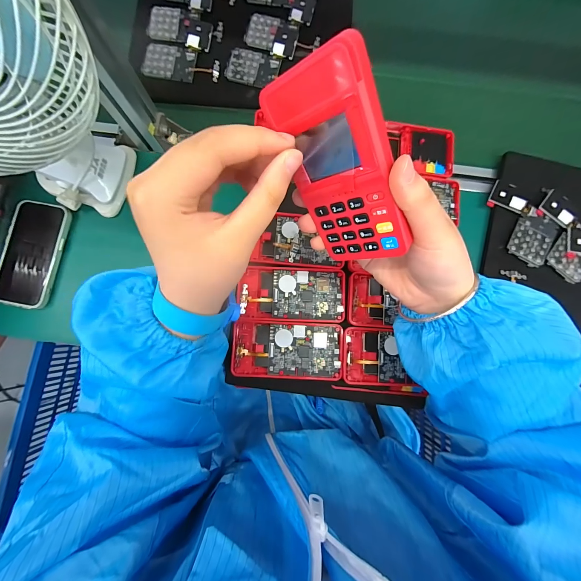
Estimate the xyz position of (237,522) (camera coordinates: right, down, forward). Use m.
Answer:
(-0.042, 0.186, 0.210)

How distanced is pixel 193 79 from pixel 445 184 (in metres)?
0.410

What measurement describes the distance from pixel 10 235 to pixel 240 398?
0.422 meters

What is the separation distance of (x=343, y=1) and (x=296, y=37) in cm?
10.7

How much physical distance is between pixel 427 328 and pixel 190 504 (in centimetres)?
25.3

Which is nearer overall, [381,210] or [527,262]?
[381,210]

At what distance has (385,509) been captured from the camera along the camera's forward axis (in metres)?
0.216

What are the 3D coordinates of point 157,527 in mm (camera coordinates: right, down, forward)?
(-92, 164, 181)

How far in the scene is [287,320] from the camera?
0.987 ft

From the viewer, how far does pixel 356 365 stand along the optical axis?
0.297 m

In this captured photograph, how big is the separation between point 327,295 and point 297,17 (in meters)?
0.465

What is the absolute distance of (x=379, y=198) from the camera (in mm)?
159

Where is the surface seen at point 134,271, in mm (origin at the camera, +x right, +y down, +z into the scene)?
(-119, -14, 204)

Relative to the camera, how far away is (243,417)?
415mm

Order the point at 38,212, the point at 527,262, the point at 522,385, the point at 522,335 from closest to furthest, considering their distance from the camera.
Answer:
the point at 522,335 → the point at 522,385 → the point at 527,262 → the point at 38,212

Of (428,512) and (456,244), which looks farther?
(428,512)

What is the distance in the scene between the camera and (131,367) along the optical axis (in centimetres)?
16.4

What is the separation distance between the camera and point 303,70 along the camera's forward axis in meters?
0.132

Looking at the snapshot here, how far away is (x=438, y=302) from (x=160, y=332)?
0.207 metres

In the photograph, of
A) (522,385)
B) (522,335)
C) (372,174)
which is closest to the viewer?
(372,174)

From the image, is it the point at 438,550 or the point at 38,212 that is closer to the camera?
the point at 438,550

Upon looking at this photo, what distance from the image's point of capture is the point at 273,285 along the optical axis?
305 millimetres

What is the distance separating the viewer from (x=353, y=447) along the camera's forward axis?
282 millimetres
